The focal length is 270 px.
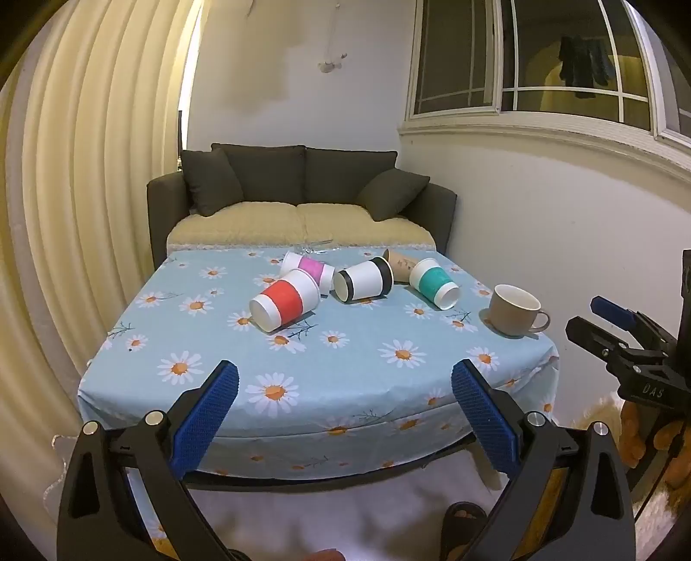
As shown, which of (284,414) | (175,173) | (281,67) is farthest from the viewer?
(281,67)

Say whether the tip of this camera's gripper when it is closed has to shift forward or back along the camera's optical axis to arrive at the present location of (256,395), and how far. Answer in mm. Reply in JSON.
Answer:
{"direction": "forward", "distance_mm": 141}

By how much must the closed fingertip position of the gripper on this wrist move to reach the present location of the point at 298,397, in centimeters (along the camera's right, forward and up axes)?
(-5.5, 14.9, -8.7)

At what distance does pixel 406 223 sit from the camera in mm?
1206

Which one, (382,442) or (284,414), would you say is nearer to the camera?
(284,414)

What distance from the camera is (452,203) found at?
1.093 m

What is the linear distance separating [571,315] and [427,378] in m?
0.633

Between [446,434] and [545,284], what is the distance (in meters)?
0.615

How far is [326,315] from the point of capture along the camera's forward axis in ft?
1.436

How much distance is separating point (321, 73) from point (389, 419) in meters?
1.767

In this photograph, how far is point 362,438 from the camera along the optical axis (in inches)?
12.69

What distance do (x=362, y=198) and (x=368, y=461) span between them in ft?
4.149

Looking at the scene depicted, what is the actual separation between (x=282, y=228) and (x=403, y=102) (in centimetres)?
125.3

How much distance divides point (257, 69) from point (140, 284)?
4.564 feet

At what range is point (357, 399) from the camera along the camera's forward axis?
11.60 inches

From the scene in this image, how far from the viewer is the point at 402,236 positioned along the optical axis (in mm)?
1100

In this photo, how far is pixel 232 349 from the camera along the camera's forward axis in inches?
13.17

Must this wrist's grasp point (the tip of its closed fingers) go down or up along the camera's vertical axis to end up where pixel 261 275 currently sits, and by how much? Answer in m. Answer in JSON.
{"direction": "up", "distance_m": 0.063}

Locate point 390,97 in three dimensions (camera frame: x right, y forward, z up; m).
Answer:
(0.284, 1.395, 1.250)

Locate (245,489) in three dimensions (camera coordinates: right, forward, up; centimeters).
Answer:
(-23.8, 46.5, -47.2)

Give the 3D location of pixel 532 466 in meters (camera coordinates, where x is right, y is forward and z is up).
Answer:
(0.049, 0.046, -0.047)

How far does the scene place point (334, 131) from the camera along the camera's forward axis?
4.762 feet

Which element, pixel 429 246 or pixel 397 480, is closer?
pixel 397 480

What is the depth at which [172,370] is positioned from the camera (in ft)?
0.906

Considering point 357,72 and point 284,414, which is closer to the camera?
point 284,414

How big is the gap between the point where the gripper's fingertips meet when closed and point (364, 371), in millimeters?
214

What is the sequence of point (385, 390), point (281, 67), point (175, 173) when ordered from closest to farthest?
point (385, 390) < point (175, 173) < point (281, 67)
